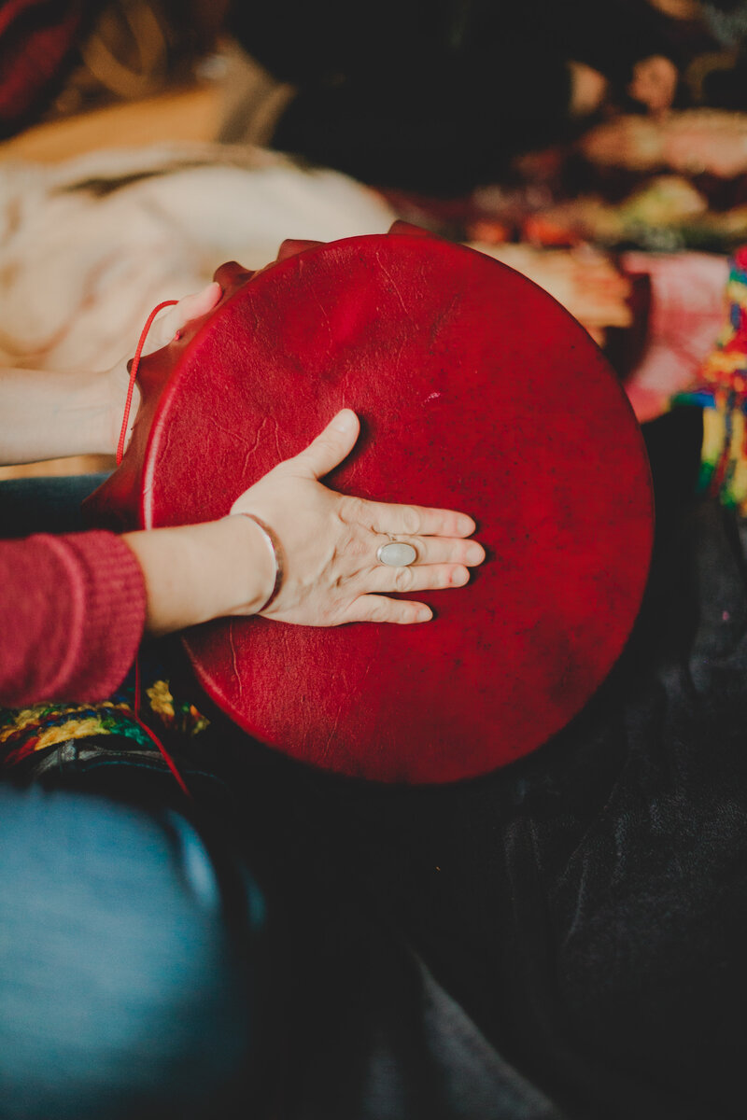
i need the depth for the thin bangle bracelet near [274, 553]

Approximately 0.576 m

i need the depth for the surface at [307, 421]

Approximately 0.625 m

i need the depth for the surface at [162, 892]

Approximately 0.567 m

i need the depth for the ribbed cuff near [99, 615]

Approximately 0.500 m

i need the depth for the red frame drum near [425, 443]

Approximately 0.659 m

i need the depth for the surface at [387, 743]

Approximately 0.675 m

